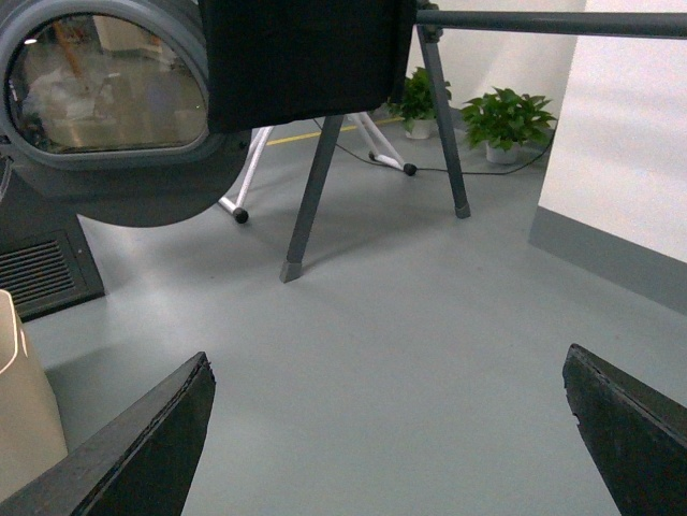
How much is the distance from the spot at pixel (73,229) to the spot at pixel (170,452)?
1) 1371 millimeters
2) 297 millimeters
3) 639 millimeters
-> 1
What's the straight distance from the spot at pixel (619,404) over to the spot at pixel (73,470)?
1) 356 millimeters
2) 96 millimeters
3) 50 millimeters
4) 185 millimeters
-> 2
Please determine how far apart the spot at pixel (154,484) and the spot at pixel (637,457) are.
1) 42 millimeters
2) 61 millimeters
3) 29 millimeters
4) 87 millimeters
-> 4
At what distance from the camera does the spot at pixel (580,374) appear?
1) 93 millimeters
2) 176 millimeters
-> 1
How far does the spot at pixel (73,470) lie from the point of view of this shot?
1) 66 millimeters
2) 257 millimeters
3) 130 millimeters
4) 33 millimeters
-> 1
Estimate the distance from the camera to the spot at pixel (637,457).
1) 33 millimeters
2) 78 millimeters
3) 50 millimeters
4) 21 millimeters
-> 2
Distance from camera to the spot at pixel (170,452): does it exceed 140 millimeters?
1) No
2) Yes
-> 1
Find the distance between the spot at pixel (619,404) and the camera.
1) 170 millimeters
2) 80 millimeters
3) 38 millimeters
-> 2
